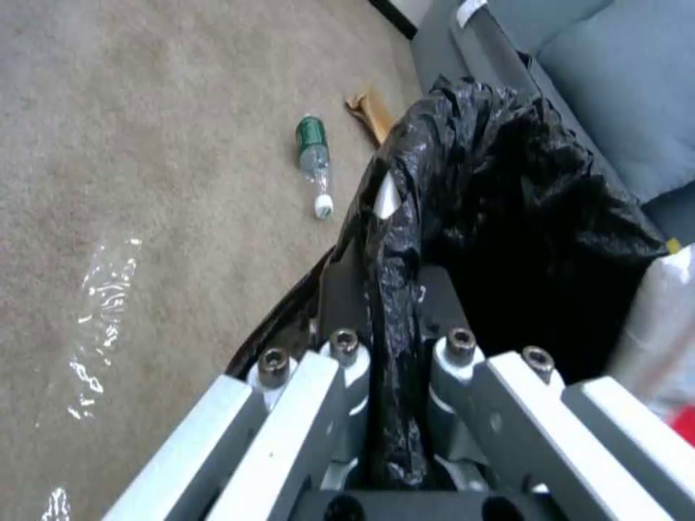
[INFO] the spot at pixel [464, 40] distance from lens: 45 in
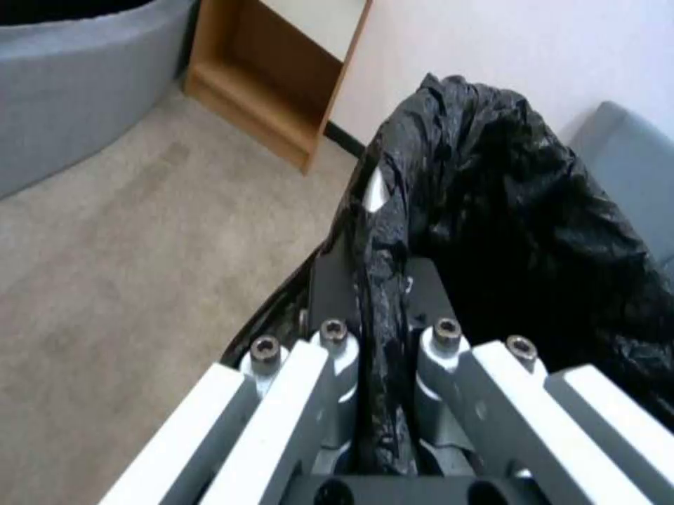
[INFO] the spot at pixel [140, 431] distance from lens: 17 in
